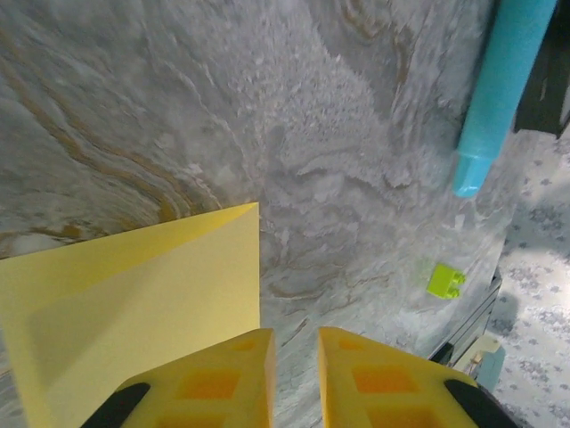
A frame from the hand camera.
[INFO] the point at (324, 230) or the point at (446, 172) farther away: The point at (446, 172).
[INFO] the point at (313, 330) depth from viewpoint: 0.230 m.
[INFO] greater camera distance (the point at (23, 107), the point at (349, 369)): The point at (23, 107).
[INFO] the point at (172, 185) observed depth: 0.127 m.
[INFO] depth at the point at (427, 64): 0.220 m.
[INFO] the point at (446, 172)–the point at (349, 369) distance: 0.269 m.
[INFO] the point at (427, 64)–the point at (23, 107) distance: 0.215 m.
